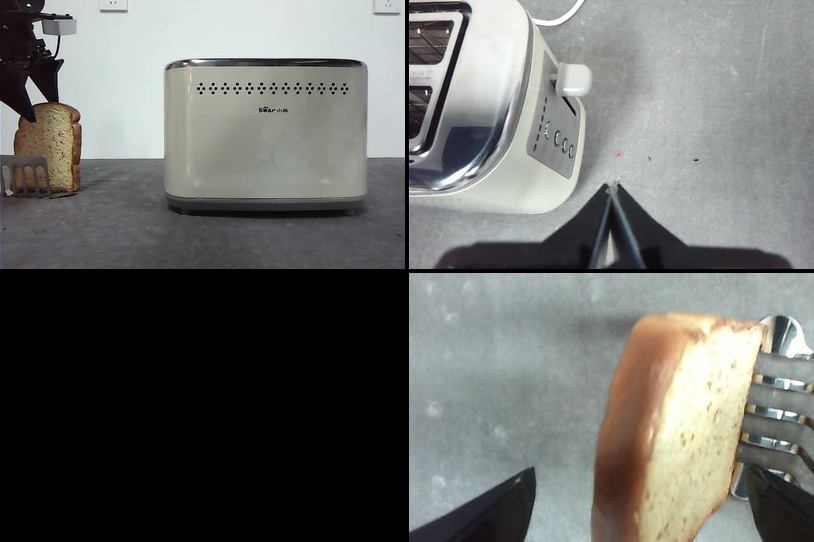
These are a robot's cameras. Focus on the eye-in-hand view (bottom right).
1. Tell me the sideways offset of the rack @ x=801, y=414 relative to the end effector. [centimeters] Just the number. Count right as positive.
+10
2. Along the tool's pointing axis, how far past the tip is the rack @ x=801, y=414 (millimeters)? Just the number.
98
